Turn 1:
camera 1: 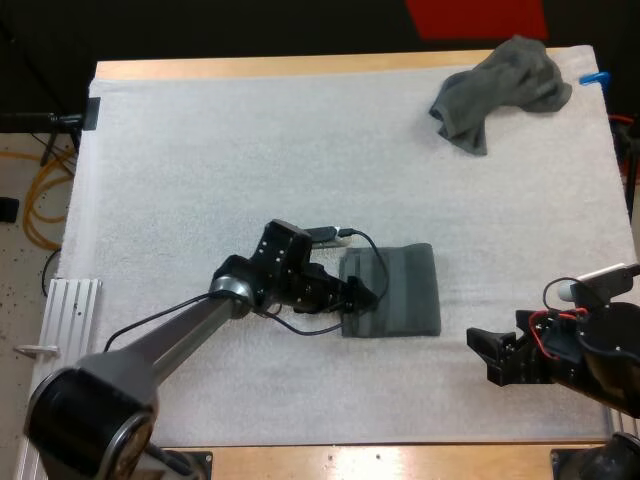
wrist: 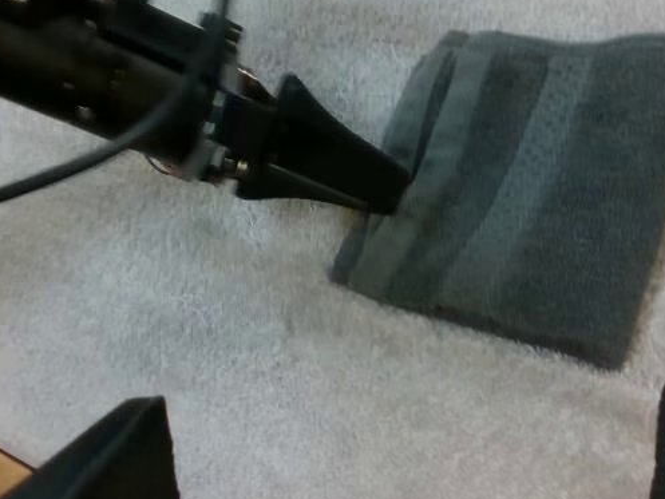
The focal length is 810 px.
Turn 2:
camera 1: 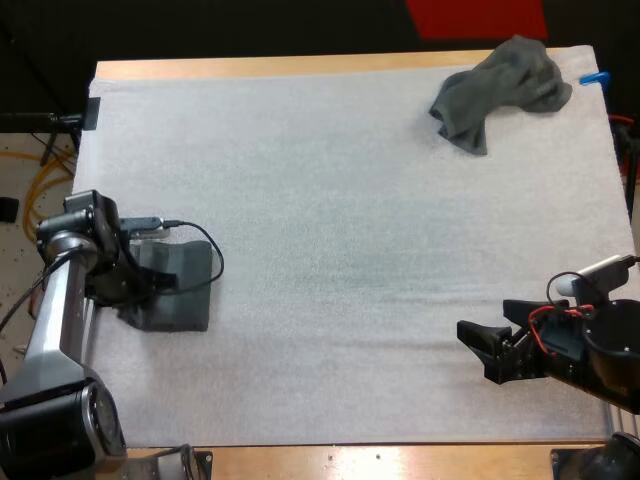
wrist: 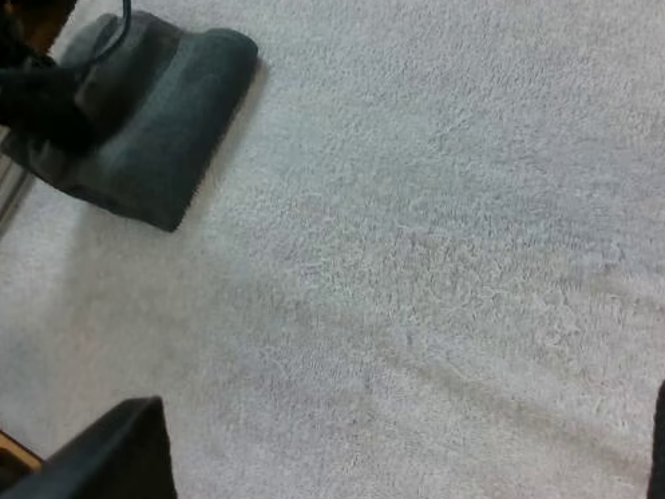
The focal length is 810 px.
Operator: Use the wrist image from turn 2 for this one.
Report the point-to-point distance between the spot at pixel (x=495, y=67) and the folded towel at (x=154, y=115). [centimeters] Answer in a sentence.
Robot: The distance of the spot at pixel (x=495, y=67) from the folded towel at (x=154, y=115) is about 24.3 cm.
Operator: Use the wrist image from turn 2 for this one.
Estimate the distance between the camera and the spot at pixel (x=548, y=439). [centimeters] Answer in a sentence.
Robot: The spot at pixel (x=548, y=439) is at a depth of 37.7 cm.
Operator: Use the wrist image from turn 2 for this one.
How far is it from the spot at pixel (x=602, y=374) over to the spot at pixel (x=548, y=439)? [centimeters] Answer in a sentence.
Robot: Taking depth into account, the spot at pixel (x=602, y=374) and the spot at pixel (x=548, y=439) are 3.9 cm apart.
